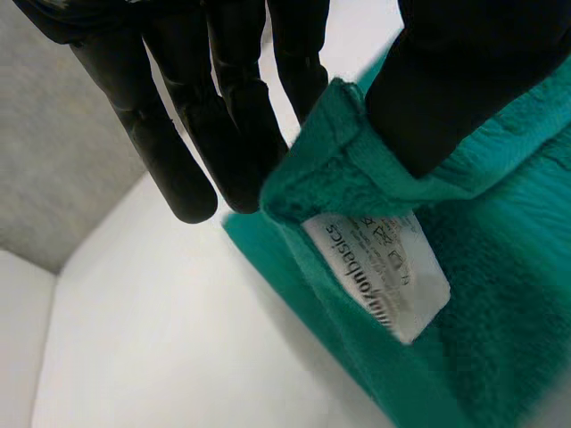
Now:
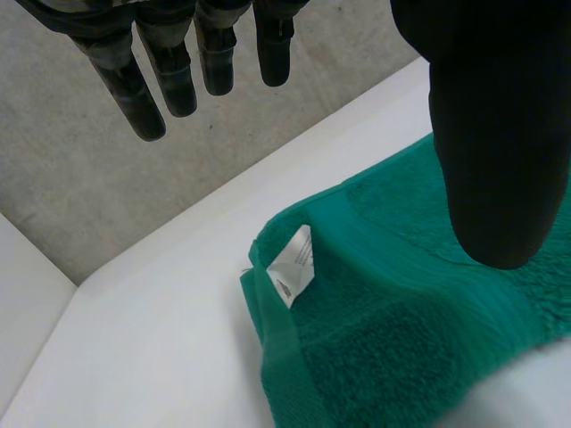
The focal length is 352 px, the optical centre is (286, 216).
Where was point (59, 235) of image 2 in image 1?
[21, 230]
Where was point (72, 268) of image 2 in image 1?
[46, 259]
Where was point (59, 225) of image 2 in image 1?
[17, 220]
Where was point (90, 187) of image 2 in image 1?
[38, 174]
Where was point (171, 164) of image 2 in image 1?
[116, 132]
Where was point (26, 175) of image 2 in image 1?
out of view
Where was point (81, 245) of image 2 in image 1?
[47, 235]
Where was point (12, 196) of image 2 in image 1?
out of view
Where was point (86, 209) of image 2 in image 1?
[40, 198]
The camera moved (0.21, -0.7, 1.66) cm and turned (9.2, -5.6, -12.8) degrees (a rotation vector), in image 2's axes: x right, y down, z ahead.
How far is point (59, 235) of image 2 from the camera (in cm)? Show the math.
In image 1: (21, 230)
Lens distortion: small
Corrected for the turn = (21, 230) rotated by (-9.2, 5.6, 12.8) degrees = (67, 232)
Disparity in x = 67 - 59 = 8 px, too small to triangulate
Depth by eye ~ 59.8 cm
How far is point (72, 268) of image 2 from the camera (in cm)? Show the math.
In image 1: (46, 259)
Lens distortion: small
Corrected for the turn = (46, 259) rotated by (-9.2, 5.6, 12.8) degrees = (80, 264)
Disparity in x = 80 - 72 = 8 px, too small to triangulate
Depth by eye ~ 62.0 cm
